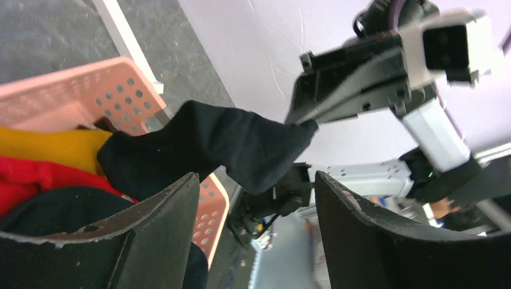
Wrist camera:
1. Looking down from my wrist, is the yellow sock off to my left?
yep
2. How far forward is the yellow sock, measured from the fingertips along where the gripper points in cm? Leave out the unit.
4.9
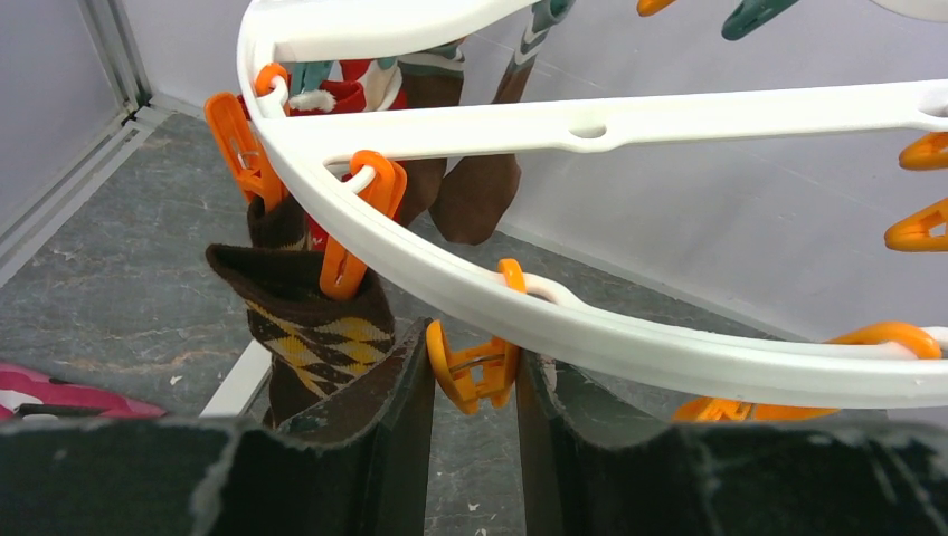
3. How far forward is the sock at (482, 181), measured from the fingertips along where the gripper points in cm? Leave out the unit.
29.1
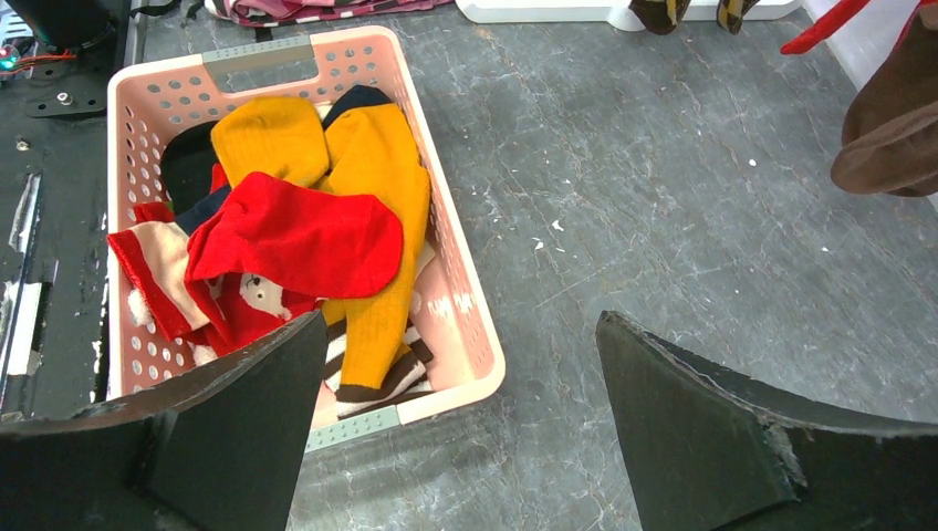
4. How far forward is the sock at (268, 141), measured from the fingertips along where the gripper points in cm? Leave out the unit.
23.2
